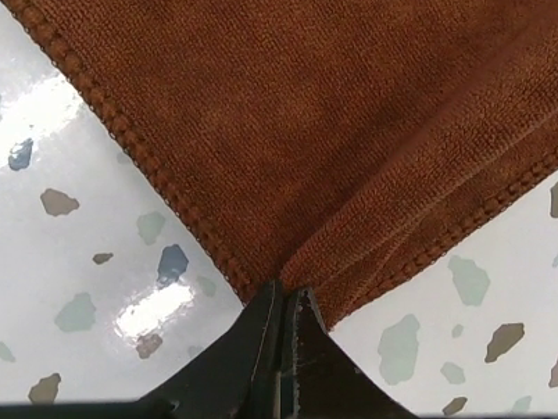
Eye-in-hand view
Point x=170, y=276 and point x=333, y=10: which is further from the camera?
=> point x=170, y=276
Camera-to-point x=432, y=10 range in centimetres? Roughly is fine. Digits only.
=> 16
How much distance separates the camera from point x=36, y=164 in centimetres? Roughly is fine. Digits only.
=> 17
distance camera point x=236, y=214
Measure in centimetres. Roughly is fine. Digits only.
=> 17
